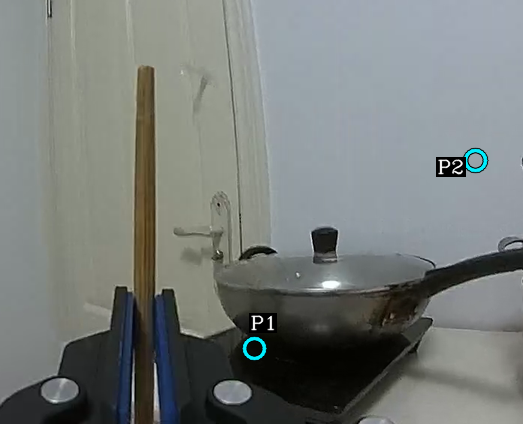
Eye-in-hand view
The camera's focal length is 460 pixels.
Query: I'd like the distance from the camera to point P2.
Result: approx. 74.9 centimetres
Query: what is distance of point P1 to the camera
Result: approx. 63.0 centimetres
